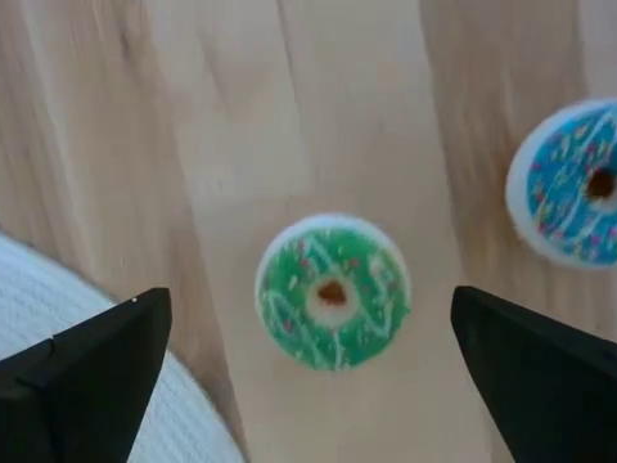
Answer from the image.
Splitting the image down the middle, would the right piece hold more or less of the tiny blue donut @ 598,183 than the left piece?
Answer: more
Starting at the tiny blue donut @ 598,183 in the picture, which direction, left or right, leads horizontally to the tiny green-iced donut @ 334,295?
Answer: left
